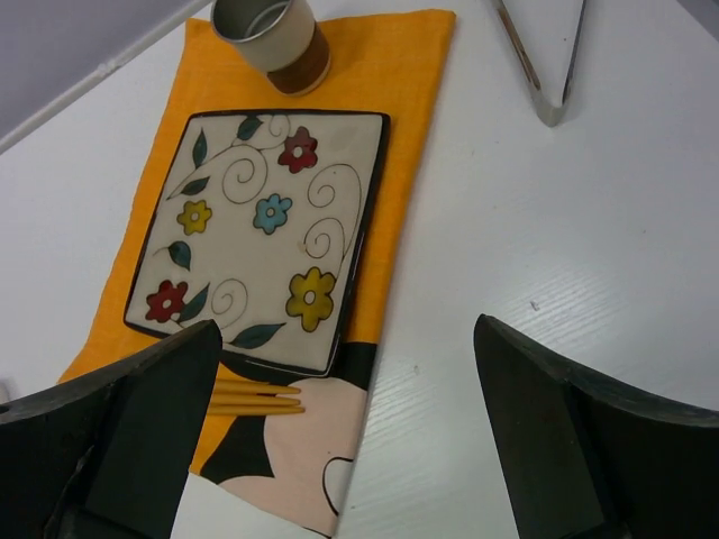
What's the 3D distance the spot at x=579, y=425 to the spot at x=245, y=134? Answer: Around 38.5 cm.
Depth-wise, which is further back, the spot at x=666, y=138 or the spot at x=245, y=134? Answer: The spot at x=245, y=134 is further.
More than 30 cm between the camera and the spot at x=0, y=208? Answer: Yes
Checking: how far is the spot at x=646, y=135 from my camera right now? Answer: About 30.1 cm from the camera.
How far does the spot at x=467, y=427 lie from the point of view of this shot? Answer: Looks like 29.1 cm.
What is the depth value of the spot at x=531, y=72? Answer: Maybe 33.1 cm.
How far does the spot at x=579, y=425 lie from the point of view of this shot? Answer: Its depth is about 7.9 cm.
